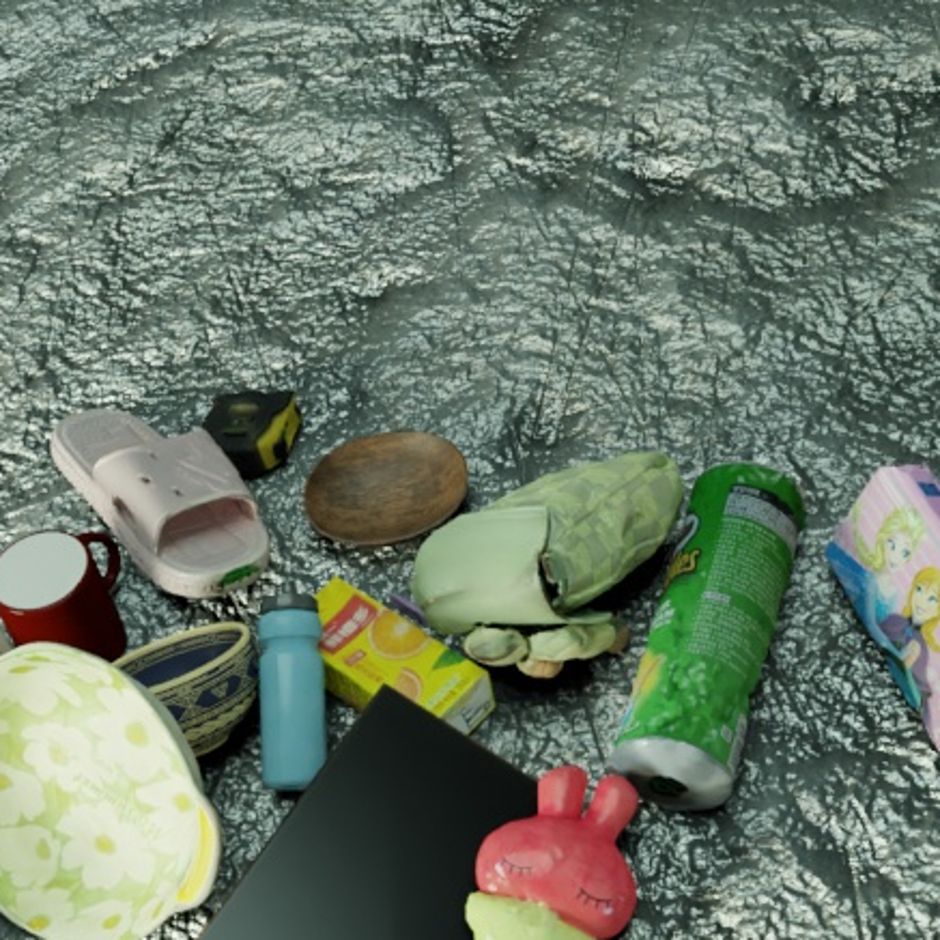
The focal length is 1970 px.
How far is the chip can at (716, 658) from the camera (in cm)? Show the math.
Edges: (765, 466), (661, 805)
Real span parallel to the image plane ≈ 21.2 cm
Apparent span = √((765 − 661)² + (805 − 466)²) = 355 px
Depth = focal length × real span / apparent span = 1970 × 21.2 / 355 = 117.6 cm
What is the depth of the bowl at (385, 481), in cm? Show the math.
Edges: (305, 489), (466, 489)
Real span parallel to the image plane ≈ 11.0 cm
Apparent span = 466 − 305 = 161 px
Depth = focal length × real span / apparent span = 1970 × 11.0 / 161 = 134.6 cm
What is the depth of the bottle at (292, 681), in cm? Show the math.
Edges: (288, 594), (296, 793)
Real span parallel to the image plane ≈ 12.4 cm
Apparent span = √((296 − 288)² + (793 − 594)²) = 199 px
Depth = focal length × real span / apparent span = 1970 × 12.4 / 199 = 122.8 cm
